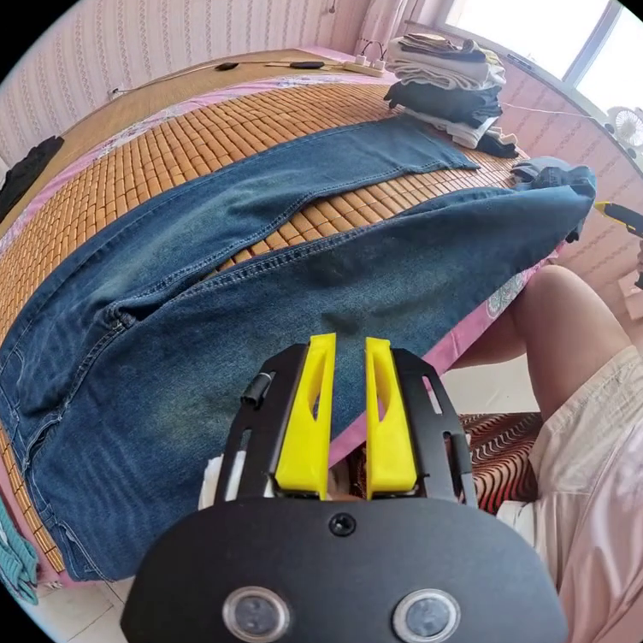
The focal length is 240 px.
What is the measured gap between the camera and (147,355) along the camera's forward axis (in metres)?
0.262

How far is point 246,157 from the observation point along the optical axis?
18.07 inches

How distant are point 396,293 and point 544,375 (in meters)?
0.346

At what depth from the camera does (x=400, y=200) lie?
442 millimetres

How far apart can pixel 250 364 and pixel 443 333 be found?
27.8 centimetres

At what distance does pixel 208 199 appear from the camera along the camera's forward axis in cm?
40.0

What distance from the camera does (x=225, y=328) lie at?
295mm

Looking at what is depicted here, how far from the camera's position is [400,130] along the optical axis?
574mm

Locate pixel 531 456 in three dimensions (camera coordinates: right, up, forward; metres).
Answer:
(0.334, -0.217, 0.252)

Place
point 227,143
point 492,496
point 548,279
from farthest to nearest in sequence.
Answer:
point 227,143 > point 548,279 > point 492,496

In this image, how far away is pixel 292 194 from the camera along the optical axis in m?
0.399

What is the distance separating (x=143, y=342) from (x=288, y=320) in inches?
7.55

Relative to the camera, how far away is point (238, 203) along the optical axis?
395 mm

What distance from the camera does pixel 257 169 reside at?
17.47 inches

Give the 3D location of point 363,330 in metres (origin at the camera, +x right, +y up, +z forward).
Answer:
(0.056, -0.012, 0.314)

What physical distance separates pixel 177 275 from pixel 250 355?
164mm

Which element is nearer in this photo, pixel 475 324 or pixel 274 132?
pixel 475 324

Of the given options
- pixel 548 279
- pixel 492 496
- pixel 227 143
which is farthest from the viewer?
pixel 227 143

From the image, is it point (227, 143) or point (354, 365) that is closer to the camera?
point (354, 365)

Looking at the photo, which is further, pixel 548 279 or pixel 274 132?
pixel 274 132

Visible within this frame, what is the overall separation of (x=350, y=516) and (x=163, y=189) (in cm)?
62.2

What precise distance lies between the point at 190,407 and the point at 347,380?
19.4 centimetres

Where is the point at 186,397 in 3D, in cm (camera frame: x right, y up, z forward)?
(-16.4, -8.7, 25.9)
